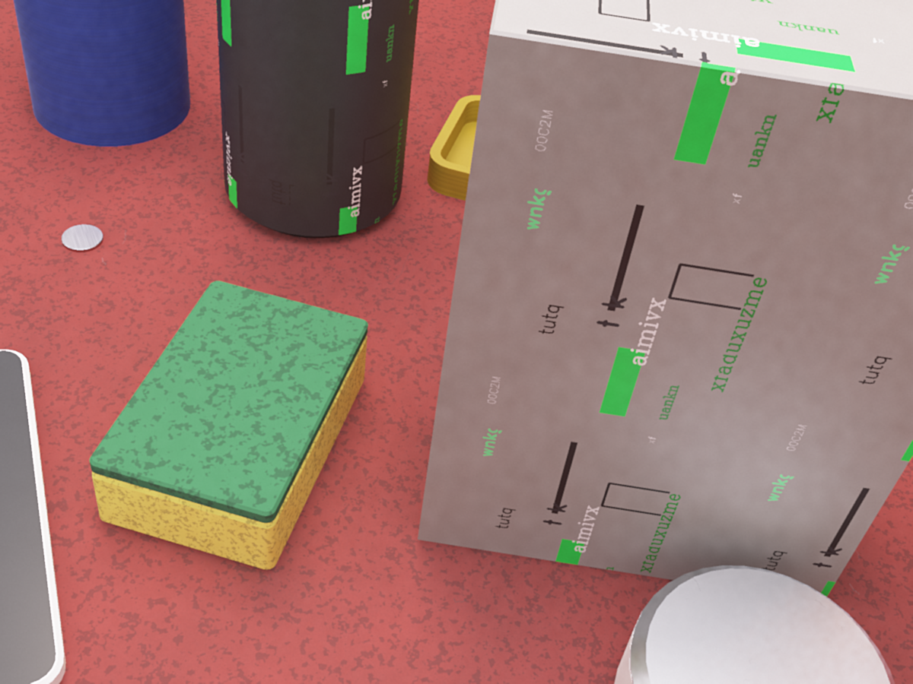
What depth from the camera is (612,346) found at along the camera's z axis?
1.076 ft

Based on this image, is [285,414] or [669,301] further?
[285,414]

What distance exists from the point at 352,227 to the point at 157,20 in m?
0.138

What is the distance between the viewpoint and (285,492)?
1.227 ft

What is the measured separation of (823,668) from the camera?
344mm

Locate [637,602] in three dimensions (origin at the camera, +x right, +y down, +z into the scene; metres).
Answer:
(0.065, 0.094, 0.396)

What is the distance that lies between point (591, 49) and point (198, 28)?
1.467 ft

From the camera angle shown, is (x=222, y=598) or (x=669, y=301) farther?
(x=222, y=598)

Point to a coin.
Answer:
(82,238)

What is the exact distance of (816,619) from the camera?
35.7 centimetres

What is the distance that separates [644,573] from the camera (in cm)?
40.2

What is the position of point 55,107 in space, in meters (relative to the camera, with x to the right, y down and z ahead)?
(-0.200, -0.117, 0.547)

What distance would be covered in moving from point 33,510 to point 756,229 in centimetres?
26.2

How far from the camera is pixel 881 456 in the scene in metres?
0.347

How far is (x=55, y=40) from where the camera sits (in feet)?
1.704

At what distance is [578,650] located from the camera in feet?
1.243

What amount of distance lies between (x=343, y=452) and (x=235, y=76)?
6.73 inches

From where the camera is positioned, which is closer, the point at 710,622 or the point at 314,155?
the point at 710,622
